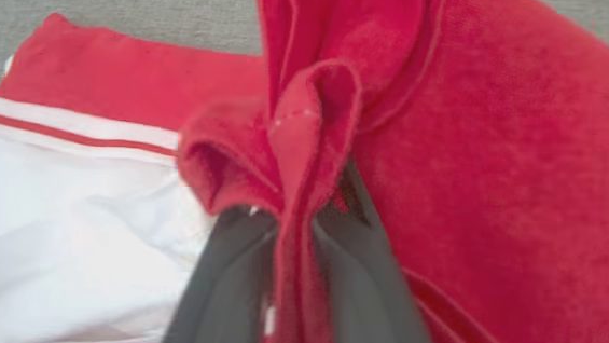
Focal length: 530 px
Operator: Could you check which is nearer to the camera, pixel (98,3) or pixel (100,107)?
Robot: pixel (100,107)
Operator: What is the true 3D distance from pixel (79,324) to pixel (21,167)? A rough figure will do.
Robot: approximately 66 millimetres
Operator: What's the straight distance from pixel (67,239) over to pixel (100,107)? A rough figure will do.
Robot: approximately 51 millimetres
